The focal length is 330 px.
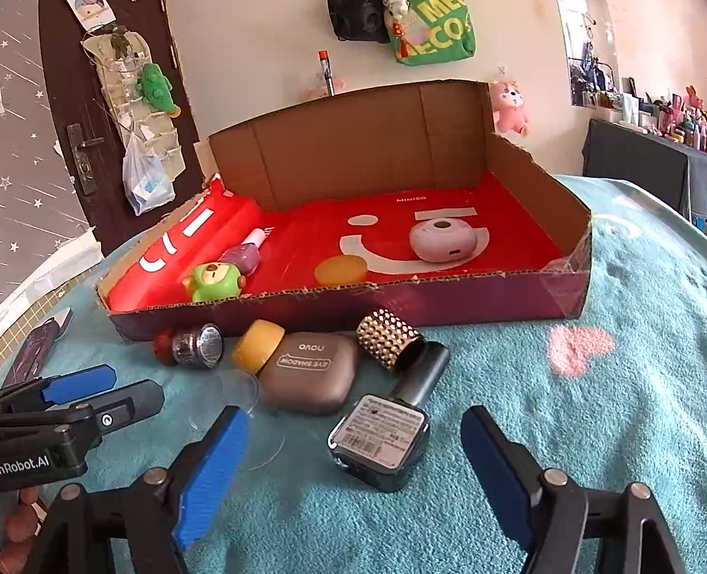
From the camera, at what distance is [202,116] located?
4.361 feet

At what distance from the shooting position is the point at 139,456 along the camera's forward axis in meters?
0.14

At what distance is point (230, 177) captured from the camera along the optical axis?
16.47 inches

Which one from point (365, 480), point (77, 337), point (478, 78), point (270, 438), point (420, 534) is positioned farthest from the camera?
point (478, 78)

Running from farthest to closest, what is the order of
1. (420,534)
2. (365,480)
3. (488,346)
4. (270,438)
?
(488,346), (270,438), (365,480), (420,534)

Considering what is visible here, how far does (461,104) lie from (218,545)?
0.43 m

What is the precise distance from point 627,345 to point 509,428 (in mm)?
97

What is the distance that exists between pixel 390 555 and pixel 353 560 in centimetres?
1.4

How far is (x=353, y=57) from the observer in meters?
1.13

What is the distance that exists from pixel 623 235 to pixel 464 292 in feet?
0.77

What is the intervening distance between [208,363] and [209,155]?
1.053 feet

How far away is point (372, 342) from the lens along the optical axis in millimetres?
166

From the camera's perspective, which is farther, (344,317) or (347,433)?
(344,317)

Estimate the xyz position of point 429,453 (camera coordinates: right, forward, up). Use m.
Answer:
(0.033, 0.126, -0.071)

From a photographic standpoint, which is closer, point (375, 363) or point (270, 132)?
point (375, 363)

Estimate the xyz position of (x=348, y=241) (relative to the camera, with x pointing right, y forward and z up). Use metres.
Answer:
(-0.005, 0.306, 0.042)

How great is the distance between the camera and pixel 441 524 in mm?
97

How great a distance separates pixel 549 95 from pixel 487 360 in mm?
1508

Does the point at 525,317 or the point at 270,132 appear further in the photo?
the point at 270,132

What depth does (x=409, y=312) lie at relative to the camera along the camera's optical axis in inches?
7.16

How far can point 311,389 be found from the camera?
0.497ft

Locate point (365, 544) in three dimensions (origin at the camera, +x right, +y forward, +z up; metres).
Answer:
(0.005, 0.096, -0.095)

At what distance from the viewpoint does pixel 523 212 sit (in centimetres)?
25.0
